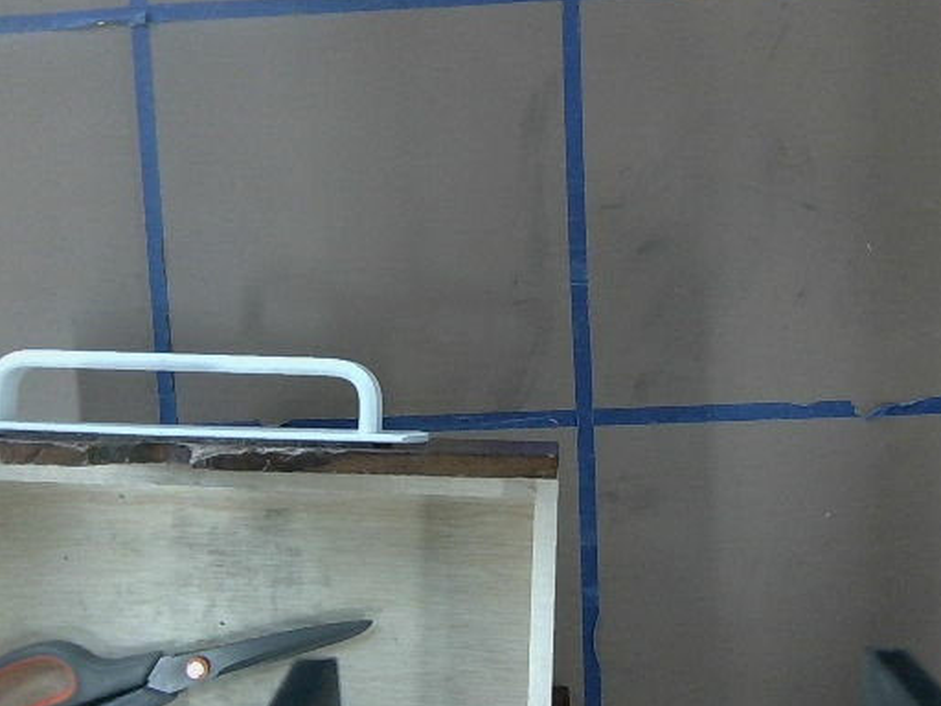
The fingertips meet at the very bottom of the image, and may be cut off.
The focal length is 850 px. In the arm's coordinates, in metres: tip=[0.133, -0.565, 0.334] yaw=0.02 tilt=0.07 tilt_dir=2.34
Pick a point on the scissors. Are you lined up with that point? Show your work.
Scissors: pixel (52, 690)
Spot straight below the gripper: (580, 433)
Gap right in the image ≈ -0.237 m
Gap up in the image ≈ -0.095 m
Image right, in the arm's axes = (cos(yaw), sin(yaw)) = (cos(0.02), sin(0.02)) = (1.000, 0.020)
Image up, in the arm's axes = (-sin(yaw), cos(yaw)) = (-0.020, 1.000)
Move = gap right × image right + gap up × image up = -0.237 × (1.000, 0.020) + (-0.095) × (-0.020, 1.000) = (-0.235, -0.100) m
Goal = tip + move = (0.133, -0.565) + (-0.235, -0.100) = (-0.102, -0.665) m
Length of the move = √((-0.235)² + (-0.100)²) = 0.255 m
Lined up (within 0.02 m)? 0.255 ≥ 0.02, so no
